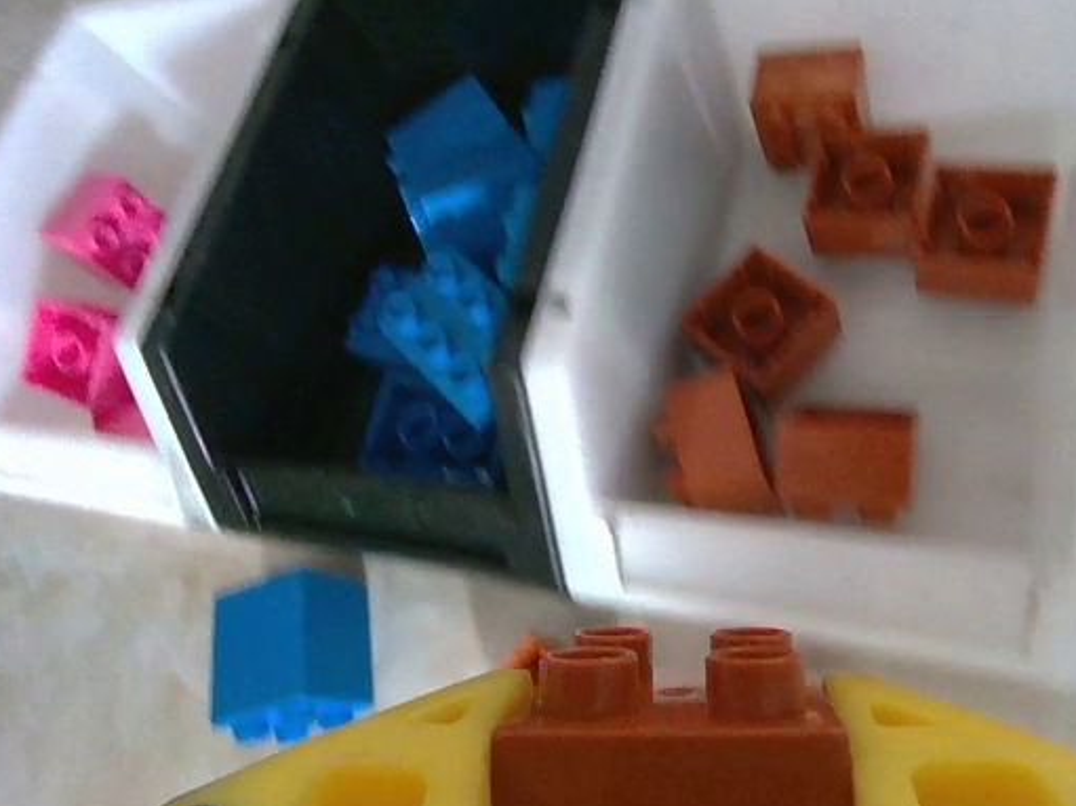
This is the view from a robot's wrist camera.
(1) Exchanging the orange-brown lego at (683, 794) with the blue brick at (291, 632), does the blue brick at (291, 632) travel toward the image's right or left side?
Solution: Right
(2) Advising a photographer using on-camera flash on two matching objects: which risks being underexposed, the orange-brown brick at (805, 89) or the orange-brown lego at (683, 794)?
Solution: The orange-brown brick
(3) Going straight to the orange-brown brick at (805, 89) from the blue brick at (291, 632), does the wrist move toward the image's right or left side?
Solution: Right
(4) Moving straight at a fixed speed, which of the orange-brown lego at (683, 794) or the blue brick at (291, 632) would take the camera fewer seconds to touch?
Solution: The orange-brown lego
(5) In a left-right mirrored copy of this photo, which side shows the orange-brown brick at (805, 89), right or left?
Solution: Left
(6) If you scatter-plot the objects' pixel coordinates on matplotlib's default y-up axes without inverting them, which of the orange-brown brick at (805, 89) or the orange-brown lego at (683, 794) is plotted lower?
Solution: The orange-brown brick
